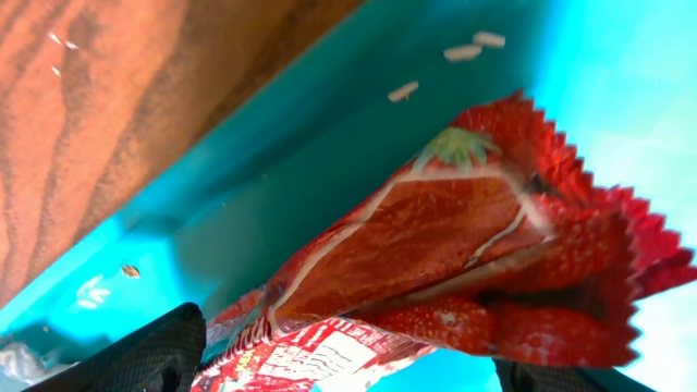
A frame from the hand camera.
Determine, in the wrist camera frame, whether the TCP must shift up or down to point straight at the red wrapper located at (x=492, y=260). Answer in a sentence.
Go up.

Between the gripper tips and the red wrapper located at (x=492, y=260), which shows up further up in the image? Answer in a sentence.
The red wrapper located at (x=492, y=260) is further up in the image.

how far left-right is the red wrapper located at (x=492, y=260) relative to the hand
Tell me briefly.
Around 0.026 m to the right.

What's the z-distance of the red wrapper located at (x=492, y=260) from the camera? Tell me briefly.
0.062 m, roughly.

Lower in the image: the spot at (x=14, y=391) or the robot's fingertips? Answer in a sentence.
The spot at (x=14, y=391) is lower in the image.

